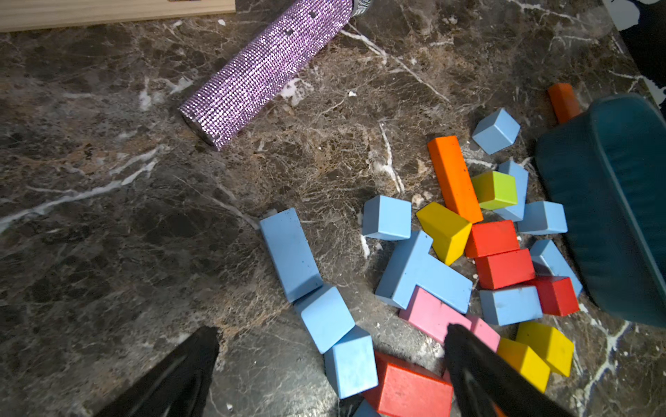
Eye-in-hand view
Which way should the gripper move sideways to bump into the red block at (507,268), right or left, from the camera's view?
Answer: Right.
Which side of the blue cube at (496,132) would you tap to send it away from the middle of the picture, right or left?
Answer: Left.
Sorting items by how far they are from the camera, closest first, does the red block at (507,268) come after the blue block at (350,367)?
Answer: Yes.
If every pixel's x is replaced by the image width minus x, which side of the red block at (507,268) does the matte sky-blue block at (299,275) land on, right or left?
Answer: Right.
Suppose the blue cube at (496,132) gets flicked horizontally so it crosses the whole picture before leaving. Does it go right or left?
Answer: Left.
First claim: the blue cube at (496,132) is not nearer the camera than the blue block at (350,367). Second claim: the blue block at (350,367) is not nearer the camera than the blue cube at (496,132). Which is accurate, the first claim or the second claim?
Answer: The first claim.
